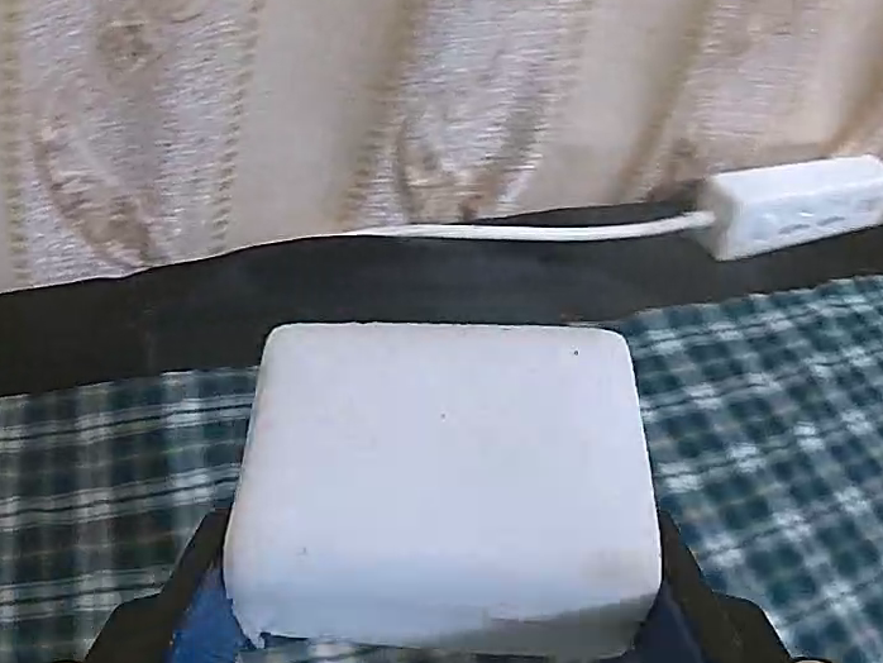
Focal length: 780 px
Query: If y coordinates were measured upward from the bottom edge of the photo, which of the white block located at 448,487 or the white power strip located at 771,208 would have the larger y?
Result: the white power strip
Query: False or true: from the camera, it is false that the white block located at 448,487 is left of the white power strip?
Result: false
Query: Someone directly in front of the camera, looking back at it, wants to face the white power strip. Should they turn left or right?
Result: left
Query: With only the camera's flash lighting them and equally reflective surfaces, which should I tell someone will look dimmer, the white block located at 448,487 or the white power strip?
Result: the white power strip
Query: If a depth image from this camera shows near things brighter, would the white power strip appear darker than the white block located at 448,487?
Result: yes
